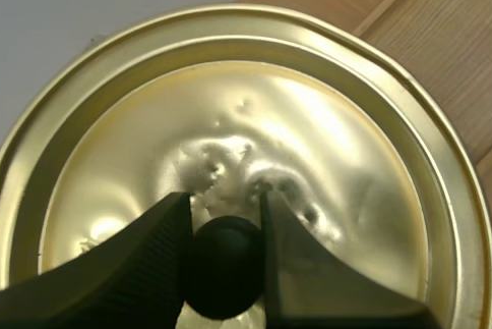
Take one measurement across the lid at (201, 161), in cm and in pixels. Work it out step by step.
Actual size ≈ 15.3 cm
Edge pixels: (6, 140), (481, 193)
Size in pixels = √((481 − 6)² + (193 − 140)²) = 478 px
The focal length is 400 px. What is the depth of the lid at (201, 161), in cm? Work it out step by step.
Distance from the camera = focal length × actual size ÷ size in pixels = 400 × 15.3 ÷ 478 = 12.8 cm
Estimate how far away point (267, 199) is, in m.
0.12
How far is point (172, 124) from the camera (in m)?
0.14
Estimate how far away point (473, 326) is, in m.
0.12
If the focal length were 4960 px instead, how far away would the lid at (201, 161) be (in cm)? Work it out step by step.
Distance from the camera = focal length × actual size ÷ size in pixels = 4960 × 15.3 ÷ 478 = 158.8 cm
